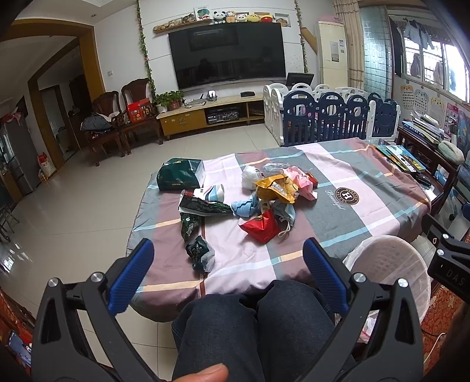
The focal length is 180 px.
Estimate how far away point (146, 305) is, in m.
0.306
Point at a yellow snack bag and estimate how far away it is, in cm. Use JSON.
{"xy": [276, 188], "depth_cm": 38.4}
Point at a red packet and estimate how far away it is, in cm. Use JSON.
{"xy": [261, 227], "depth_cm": 38.5}
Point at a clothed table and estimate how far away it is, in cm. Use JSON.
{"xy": [367, 188], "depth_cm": 47.3}
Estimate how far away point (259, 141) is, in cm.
200.7
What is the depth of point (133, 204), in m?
1.474
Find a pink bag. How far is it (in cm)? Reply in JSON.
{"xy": [302, 180], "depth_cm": 45.9}
